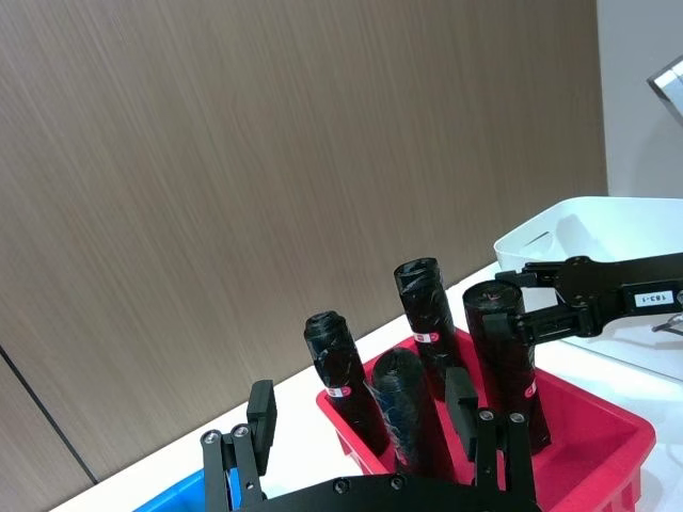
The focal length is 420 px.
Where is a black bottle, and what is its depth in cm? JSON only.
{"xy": [404, 411], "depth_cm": 28.9}
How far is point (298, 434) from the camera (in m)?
0.504
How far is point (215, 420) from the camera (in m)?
0.572
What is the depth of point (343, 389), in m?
0.400
